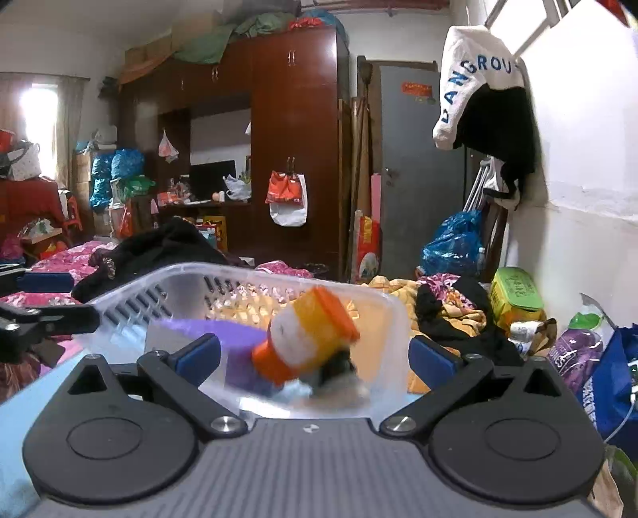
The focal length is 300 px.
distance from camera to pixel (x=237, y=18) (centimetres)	210
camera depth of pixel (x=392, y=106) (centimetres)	227
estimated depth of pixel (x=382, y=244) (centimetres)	265
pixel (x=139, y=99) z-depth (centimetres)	255
